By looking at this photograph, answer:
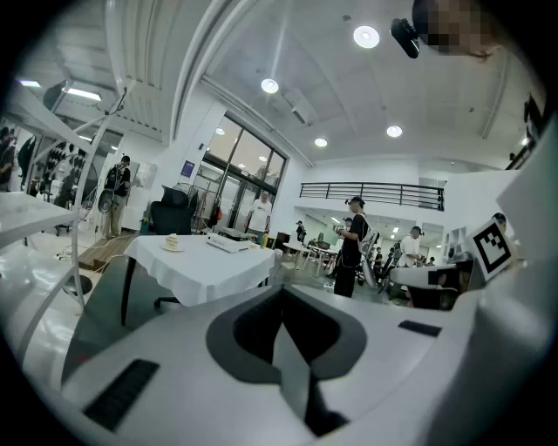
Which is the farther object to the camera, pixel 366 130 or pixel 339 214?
pixel 339 214

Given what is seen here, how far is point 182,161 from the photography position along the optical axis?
3.039 m

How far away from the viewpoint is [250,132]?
4.684 m

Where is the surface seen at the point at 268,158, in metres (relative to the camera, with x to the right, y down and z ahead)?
(-0.486, -2.891, 5.616)

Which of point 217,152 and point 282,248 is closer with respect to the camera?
point 217,152

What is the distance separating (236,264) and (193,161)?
395.9cm

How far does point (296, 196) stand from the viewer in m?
6.776

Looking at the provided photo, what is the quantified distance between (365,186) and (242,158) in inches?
196.91

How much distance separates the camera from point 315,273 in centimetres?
353.3

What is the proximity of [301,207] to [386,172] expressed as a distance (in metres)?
4.171

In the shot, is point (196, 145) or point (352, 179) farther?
point (352, 179)

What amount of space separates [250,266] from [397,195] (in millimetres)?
5562

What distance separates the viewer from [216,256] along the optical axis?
0.760 meters

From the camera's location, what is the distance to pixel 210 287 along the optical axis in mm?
444

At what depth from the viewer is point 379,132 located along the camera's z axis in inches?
143.28

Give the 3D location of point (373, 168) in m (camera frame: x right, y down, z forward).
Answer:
(3.896, -2.249, 4.569)

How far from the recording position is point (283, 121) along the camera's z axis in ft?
15.173

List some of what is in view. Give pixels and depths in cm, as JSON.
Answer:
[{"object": "table", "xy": [201, 262], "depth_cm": 60.1}]
